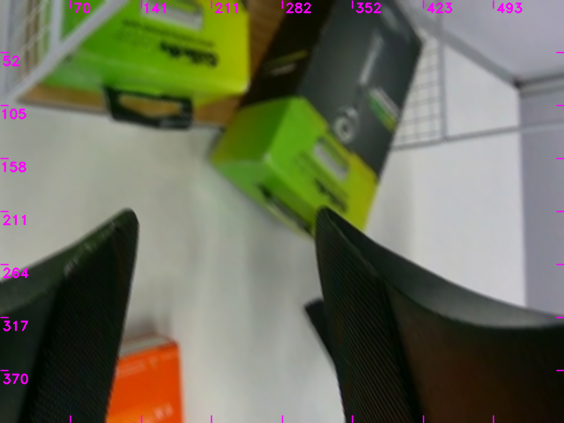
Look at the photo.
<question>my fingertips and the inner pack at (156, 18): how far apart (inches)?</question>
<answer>4</answer>
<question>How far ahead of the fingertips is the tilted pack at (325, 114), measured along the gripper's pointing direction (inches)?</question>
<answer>5</answer>
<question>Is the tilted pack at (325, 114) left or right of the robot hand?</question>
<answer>right</answer>
